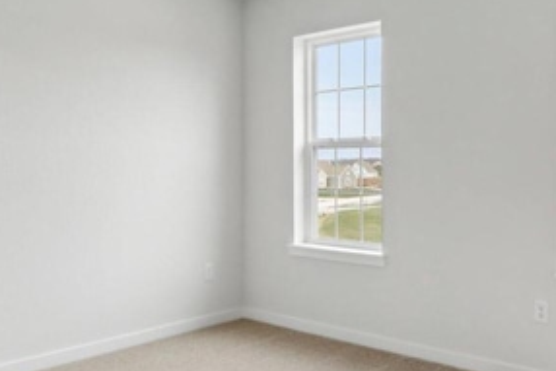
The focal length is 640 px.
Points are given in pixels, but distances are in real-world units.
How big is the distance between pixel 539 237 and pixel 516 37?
3.57 feet

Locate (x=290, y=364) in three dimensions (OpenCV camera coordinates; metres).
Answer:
(0.09, 1.06, 3.83)

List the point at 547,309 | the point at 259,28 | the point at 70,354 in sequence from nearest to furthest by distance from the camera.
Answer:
the point at 547,309, the point at 70,354, the point at 259,28

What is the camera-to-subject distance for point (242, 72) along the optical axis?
4.97m

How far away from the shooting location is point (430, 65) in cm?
371

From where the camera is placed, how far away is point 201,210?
15.6 ft

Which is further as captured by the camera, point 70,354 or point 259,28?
point 259,28

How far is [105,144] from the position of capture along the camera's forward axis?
4.24 metres

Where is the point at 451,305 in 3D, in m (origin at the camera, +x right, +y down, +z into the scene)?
(1.03, 0.71, 3.66)

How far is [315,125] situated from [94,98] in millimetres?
1503

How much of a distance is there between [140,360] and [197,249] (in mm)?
952

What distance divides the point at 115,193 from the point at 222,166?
2.91ft

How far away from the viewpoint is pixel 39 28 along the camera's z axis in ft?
12.8

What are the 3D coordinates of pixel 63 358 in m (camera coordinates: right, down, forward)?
(-1.26, 1.03, 4.05)

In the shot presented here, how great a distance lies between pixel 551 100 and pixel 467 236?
905 millimetres

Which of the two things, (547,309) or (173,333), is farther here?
(173,333)

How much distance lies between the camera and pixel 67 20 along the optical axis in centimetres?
403

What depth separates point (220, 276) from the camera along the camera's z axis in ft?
16.1

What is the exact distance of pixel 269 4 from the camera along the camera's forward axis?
4.75 meters

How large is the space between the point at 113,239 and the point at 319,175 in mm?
1456

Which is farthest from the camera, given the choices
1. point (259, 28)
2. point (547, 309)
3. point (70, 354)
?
point (259, 28)

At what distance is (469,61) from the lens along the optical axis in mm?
3519

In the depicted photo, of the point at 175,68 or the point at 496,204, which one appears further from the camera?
the point at 175,68
